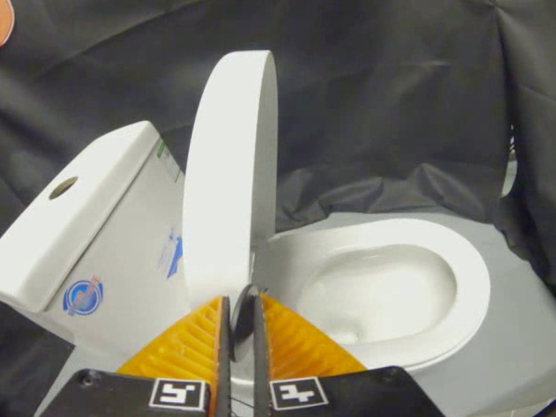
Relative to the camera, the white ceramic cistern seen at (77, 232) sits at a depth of 26.5 centimeters.
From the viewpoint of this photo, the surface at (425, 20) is 66.4 centimeters away.
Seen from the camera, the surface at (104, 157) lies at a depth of 35.1 centimeters.
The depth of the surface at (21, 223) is 29.3 centimeters.
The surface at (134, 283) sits 33.2 centimeters from the camera.
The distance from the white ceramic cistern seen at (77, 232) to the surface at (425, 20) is 105.1 centimeters.
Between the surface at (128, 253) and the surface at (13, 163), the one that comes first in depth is the surface at (128, 253).
